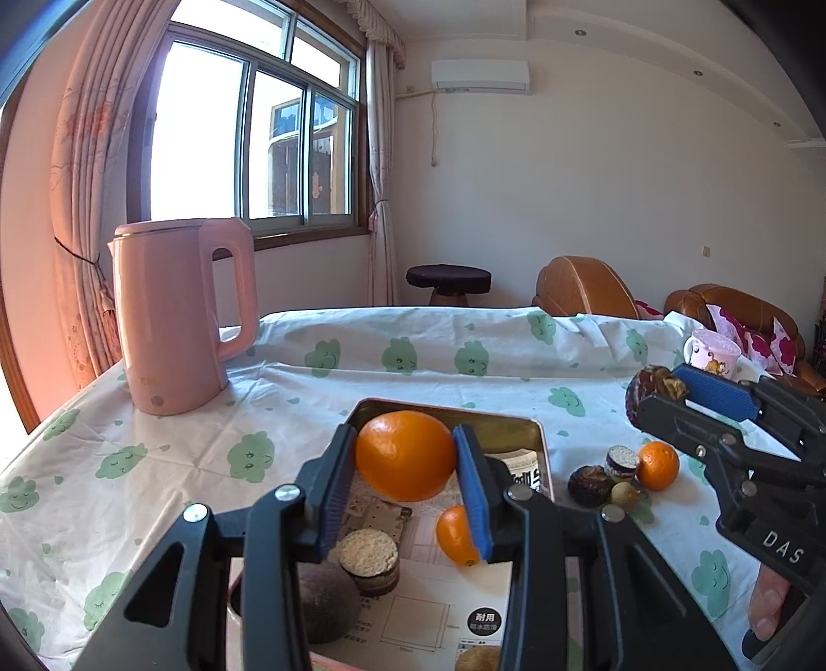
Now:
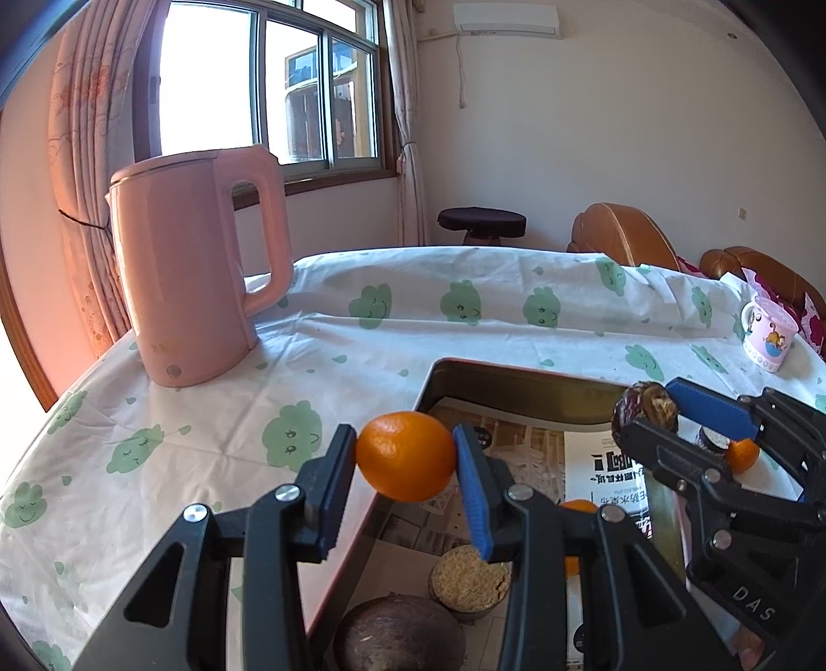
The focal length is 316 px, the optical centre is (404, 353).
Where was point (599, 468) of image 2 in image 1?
hidden
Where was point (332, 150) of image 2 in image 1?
[308, 206]
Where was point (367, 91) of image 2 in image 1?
[345, 147]
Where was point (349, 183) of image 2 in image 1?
[322, 239]
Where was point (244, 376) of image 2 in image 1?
[215, 410]
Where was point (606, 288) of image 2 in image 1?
[535, 338]
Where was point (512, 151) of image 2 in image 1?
[480, 208]
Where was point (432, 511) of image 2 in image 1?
[352, 513]
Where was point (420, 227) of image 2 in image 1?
[389, 284]
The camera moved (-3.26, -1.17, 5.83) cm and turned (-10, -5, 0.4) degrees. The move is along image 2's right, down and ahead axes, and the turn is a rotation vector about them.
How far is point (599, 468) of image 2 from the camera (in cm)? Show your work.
Same point in image 1: hidden, so can't triangulate
Estimated depth: about 16.7 cm
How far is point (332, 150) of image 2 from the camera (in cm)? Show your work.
Same point in image 1: (308, 206)
Lens distortion: too large to triangulate
Estimated depth: about 145.6 cm
